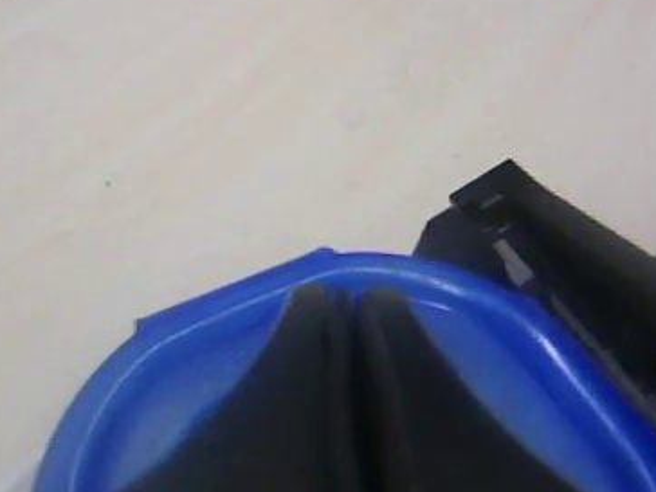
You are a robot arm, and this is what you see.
<question>How much distance separates the camera from point (628, 2)? Use cm. No need to be exact. Say it as you would aloud.</question>
<answer>Fifty centimetres</answer>
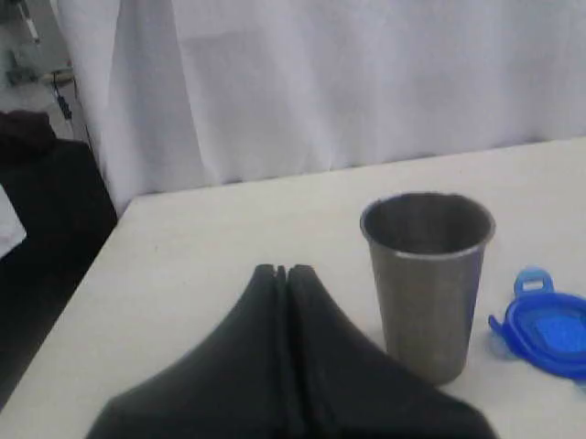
<question>How much distance separates the camera from point (556, 145)? Use cm. No need to be exact. Say it as you would aloud.</question>
<answer>Sixty-six centimetres</answer>
